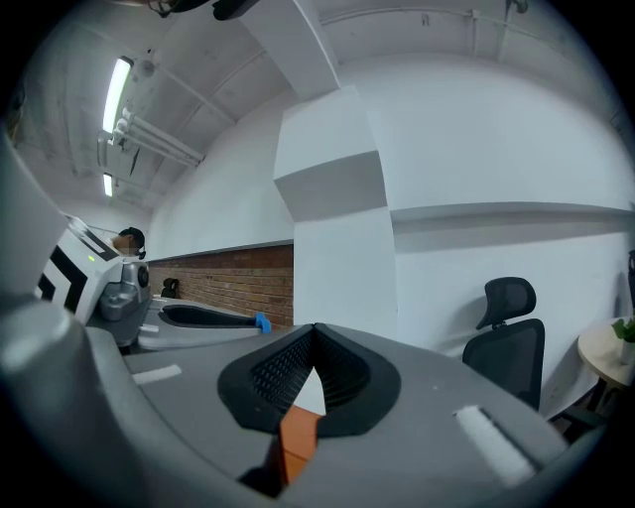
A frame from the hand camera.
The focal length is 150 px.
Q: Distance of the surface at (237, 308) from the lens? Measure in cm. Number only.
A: 104.3
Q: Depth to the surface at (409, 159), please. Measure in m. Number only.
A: 0.524
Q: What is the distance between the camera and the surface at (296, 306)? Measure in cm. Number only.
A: 61.9
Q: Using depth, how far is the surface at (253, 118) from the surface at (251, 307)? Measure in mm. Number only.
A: 1910
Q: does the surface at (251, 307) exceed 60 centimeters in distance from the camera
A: yes
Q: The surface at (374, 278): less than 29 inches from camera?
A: yes
